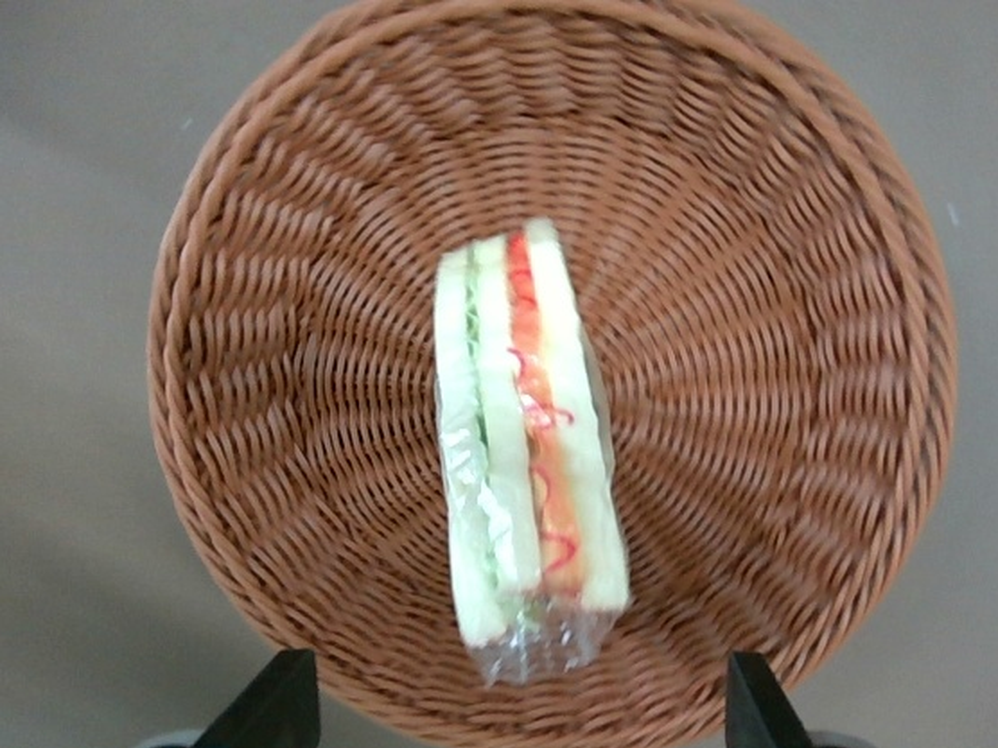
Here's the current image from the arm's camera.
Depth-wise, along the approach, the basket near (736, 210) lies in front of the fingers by 14.2 cm.
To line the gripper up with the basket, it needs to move 7.7 cm to the right.
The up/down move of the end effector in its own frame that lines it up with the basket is 12.4 cm up.
